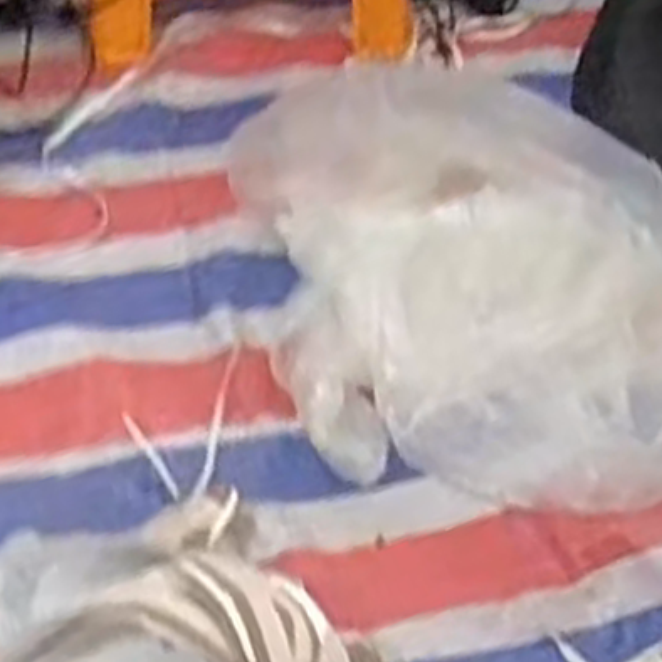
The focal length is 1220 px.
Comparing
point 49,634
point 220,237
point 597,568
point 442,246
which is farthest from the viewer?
point 220,237

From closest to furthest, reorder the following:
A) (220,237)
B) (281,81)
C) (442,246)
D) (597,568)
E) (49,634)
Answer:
(49,634), (597,568), (442,246), (220,237), (281,81)

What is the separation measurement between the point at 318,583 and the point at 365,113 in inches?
17.17

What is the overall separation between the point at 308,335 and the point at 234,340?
0.299ft

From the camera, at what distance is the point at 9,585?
85.7cm

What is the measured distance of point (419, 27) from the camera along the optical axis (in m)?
1.33

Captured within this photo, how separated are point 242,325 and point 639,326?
13.38 inches

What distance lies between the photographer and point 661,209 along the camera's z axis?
1070 millimetres

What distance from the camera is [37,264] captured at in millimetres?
1164

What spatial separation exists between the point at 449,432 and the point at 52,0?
0.71m

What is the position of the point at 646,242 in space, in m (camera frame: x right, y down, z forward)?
(0.271, -0.076, 1.068)

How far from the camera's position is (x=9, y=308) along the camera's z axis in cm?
108.4

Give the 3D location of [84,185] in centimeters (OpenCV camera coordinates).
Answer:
(-24.3, -14.4, 119.3)

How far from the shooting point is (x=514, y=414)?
3.092 ft

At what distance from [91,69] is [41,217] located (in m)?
0.22

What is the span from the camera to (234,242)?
45.91 inches

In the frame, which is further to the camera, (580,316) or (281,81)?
(281,81)

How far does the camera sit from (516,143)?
3.760ft

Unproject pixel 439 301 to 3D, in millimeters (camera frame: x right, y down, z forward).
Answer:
(88, -24, 996)

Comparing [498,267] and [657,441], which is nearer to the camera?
[657,441]

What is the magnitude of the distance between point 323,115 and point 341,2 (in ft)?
0.92

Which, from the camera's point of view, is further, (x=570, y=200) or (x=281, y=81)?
(x=281, y=81)

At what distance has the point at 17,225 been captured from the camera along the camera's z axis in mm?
1150
